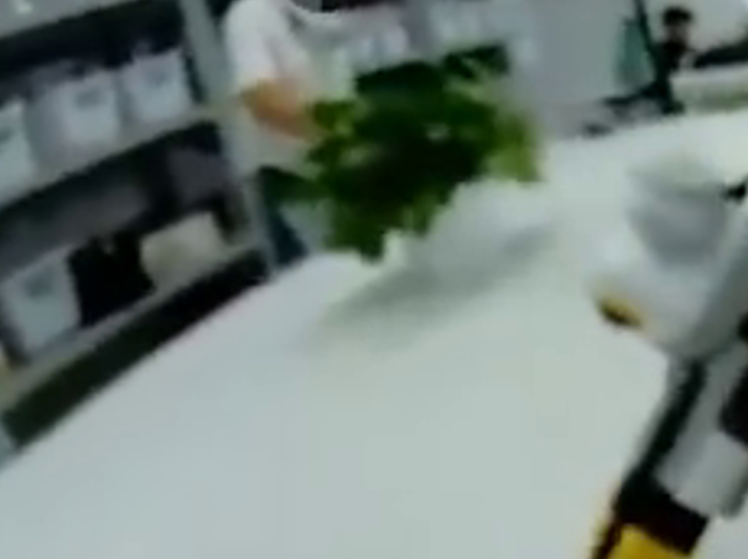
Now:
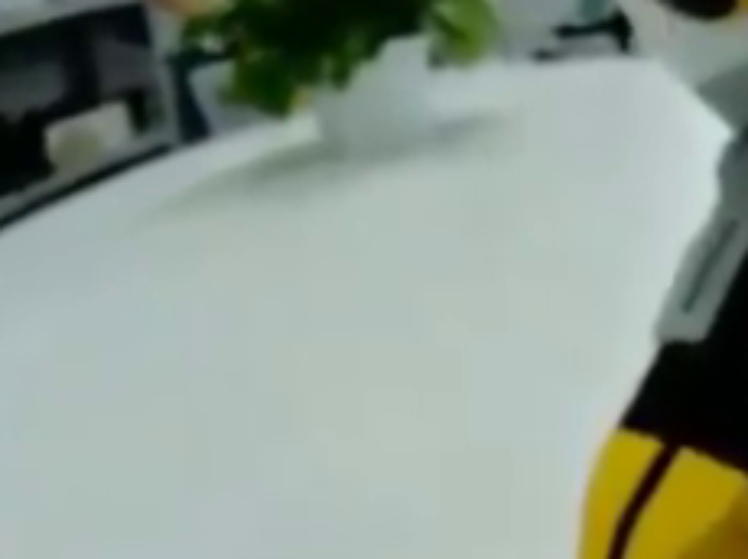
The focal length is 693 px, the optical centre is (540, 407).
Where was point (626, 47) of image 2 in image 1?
[665, 110]
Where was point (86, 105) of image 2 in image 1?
[171, 217]
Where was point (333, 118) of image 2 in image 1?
[419, 253]
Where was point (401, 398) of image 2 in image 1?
[514, 516]
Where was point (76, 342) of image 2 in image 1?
[269, 483]
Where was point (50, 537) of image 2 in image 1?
out of view
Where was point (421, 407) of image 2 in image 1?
[527, 522]
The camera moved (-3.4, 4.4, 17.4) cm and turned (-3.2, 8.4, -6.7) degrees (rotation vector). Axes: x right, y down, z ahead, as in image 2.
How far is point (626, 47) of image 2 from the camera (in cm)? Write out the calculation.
Match in image 1: (665, 110)
Lens distortion: too large to triangulate
Depth ≈ 183.6 cm
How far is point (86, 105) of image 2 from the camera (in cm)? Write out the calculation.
Match in image 1: (171, 217)
Lens distortion: too large to triangulate
Depth ≈ 218.7 cm
